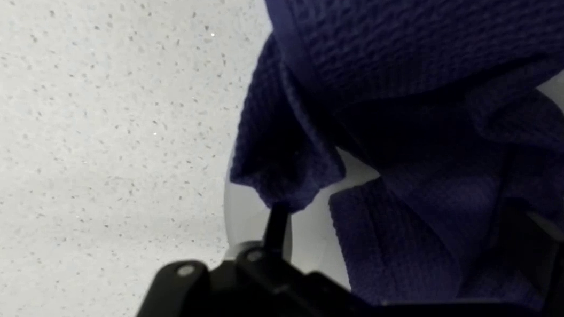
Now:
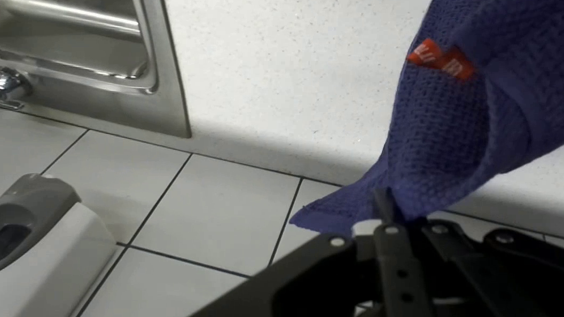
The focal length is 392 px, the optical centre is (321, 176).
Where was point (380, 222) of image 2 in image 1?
on the gripper
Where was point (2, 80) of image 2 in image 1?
out of view
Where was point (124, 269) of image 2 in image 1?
out of view
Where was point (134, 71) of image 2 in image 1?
out of view
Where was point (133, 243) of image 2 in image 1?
out of view
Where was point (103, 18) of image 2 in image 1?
out of view
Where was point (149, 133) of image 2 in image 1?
out of view
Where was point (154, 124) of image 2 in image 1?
out of view
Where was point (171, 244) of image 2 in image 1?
out of view
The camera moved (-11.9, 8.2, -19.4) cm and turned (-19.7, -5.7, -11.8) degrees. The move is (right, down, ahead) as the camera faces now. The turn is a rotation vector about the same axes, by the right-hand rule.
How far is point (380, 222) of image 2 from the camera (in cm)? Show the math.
Match in image 1: it moves with the camera, so can't triangulate
Depth by eye: about 14.0 cm
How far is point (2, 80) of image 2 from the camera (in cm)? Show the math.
Match in image 1: out of view, so can't triangulate
Depth by eye: about 67.8 cm
